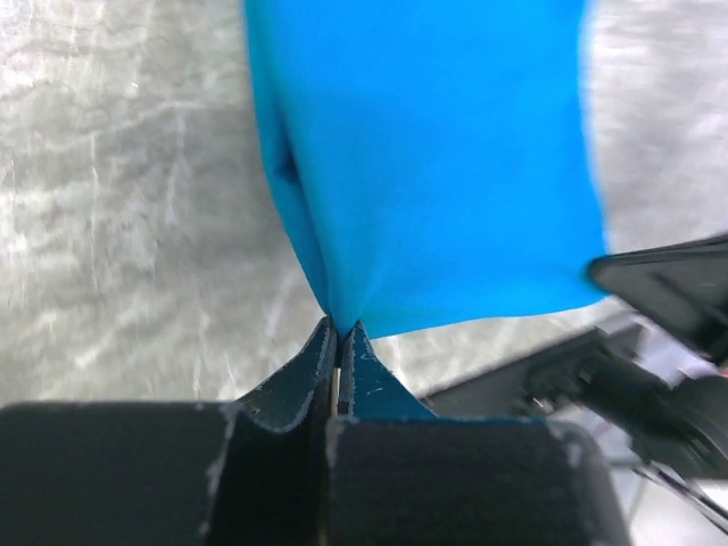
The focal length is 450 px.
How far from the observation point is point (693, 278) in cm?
24.8

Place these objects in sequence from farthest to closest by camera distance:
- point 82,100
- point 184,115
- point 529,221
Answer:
point 529,221
point 184,115
point 82,100

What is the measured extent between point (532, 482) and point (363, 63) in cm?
21.8

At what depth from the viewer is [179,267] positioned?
0.671 ft

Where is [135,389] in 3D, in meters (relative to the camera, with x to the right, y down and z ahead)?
(-0.109, 0.055, 0.213)

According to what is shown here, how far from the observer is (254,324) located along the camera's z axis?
23.7 cm

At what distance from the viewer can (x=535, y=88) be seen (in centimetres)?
27.5

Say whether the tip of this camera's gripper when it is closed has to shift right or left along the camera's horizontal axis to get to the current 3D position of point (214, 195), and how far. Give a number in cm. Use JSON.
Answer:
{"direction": "left", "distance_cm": 6.1}

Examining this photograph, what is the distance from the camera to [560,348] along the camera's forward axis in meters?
0.424

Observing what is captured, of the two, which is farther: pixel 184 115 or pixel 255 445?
pixel 184 115

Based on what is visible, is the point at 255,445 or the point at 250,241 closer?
the point at 255,445

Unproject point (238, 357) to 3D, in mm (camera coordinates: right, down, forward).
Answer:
(-66, 44, 238)

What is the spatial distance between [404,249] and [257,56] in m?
0.114

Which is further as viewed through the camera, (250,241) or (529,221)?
(529,221)

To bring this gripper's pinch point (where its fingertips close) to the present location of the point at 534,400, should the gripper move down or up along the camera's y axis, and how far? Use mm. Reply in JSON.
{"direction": "down", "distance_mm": 100}

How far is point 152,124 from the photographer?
179 mm

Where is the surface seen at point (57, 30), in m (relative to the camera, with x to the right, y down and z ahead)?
(-0.106, -0.086, 0.153)

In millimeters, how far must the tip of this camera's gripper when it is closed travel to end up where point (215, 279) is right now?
95

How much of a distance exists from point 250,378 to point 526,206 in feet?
0.639

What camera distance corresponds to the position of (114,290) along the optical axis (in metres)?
0.193

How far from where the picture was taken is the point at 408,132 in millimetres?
235

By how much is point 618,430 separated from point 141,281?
1.945 feet

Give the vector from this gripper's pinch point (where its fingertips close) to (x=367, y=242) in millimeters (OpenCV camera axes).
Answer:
(9, -34, 73)

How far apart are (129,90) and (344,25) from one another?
0.099m

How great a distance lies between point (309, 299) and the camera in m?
0.250

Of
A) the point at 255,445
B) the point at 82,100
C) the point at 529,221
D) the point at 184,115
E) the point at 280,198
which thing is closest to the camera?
the point at 255,445

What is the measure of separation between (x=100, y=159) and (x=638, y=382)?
0.452m
